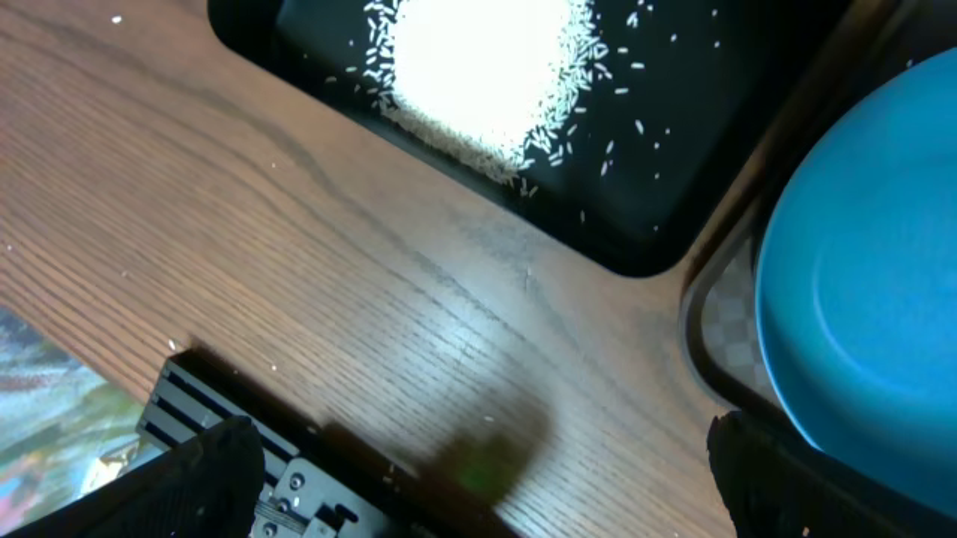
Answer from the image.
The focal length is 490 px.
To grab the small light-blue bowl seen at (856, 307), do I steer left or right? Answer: Right
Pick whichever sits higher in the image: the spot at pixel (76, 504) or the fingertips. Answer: The fingertips
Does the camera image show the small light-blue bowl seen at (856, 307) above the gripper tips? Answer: Yes
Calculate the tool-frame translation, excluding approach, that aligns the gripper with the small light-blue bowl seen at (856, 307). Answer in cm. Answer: Right by 18.7 centimeters, down by 5.0 centimeters
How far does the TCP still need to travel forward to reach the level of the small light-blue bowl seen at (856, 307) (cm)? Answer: 13.7 centimeters
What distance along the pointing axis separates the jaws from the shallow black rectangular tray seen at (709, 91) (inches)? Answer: 7.3 inches
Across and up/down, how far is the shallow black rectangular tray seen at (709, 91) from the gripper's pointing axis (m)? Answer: Right by 0.114 meters, up by 0.046 meters
